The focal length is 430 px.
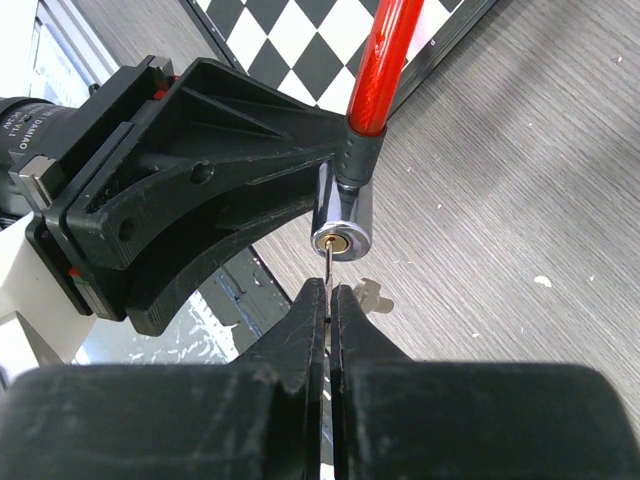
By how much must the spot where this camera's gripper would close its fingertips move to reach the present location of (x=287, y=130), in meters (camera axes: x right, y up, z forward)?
(-0.017, 0.064, 0.036)

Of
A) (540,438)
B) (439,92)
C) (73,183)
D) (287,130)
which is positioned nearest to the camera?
(540,438)

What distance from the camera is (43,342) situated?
0.467 ft

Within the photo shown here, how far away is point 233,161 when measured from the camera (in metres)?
0.161

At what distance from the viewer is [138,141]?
14.9 cm

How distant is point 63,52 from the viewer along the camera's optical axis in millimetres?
586

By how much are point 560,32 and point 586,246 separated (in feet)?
0.405

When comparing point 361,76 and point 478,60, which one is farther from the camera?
point 478,60

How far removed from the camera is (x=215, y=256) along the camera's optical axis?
0.615 ft

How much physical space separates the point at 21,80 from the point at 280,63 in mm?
559

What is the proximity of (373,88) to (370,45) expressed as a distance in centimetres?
1.3

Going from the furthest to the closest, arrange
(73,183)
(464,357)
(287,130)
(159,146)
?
1. (464,357)
2. (287,130)
3. (159,146)
4. (73,183)

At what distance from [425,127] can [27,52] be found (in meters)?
0.641

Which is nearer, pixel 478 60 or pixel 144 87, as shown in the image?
pixel 144 87

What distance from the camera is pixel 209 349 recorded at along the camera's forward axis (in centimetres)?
50.7

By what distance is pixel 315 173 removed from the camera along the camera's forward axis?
0.677ft

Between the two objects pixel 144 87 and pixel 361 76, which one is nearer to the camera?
pixel 361 76

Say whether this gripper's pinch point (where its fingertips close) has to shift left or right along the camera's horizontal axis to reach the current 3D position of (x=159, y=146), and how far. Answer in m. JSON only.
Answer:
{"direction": "left", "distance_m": 0.062}

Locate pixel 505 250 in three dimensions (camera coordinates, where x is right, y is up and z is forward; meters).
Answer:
(0.122, -0.007, 0.279)

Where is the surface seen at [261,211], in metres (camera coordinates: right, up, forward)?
(-0.026, 0.013, 0.194)

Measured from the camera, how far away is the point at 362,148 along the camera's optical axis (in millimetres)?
156

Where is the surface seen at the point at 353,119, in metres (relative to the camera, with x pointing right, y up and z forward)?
(0.012, 0.042, 0.150)

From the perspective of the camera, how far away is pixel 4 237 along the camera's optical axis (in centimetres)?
13.6

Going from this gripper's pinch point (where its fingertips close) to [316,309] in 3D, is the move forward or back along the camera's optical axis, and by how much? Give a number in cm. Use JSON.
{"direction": "back", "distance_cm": 3.6}

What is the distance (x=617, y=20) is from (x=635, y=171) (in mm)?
80

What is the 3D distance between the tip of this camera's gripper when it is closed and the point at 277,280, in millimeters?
274

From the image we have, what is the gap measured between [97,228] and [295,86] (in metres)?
0.240
